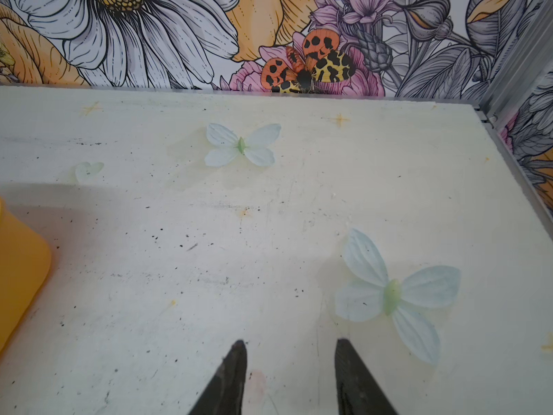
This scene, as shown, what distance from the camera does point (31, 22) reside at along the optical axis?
387 millimetres

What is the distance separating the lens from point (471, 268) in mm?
203

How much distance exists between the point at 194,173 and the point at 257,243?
123mm

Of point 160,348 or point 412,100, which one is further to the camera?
point 412,100

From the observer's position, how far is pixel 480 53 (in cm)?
33.2

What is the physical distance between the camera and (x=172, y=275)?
0.708ft

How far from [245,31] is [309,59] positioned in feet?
0.340

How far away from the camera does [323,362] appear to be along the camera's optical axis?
0.169 m

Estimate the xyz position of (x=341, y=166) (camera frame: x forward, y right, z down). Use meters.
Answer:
(0.286, 0.081, -0.048)

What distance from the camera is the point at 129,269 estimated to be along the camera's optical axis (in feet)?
0.726

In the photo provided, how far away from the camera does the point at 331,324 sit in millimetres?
184

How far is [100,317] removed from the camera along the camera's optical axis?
19.8 centimetres

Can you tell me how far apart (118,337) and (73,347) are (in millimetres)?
32

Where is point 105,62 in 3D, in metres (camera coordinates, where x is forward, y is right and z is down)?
(0.413, -0.282, -0.224)

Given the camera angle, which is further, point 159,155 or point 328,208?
point 159,155

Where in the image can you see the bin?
[5,259]

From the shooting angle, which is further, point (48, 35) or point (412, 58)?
point (48, 35)

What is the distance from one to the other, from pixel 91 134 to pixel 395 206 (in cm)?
41.9
